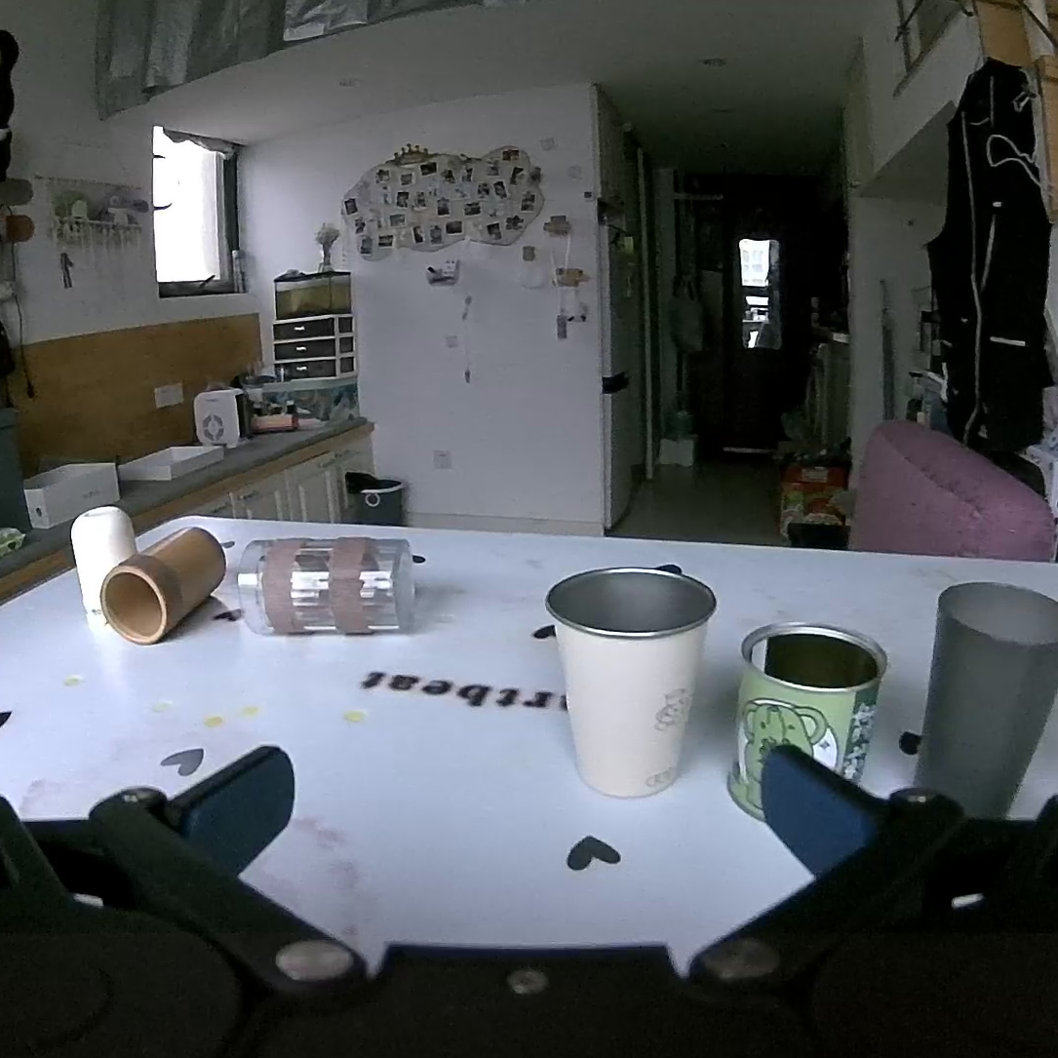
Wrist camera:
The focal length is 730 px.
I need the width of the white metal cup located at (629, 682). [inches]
2.6 inches
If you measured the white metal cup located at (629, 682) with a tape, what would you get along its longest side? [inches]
4.6 inches
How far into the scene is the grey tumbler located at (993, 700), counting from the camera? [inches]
10.9 inches
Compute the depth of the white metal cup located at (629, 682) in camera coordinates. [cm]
32.4 centimeters
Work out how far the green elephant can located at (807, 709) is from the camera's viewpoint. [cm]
30.4 centimeters
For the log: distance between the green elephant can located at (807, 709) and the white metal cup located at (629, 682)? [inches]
3.2 inches
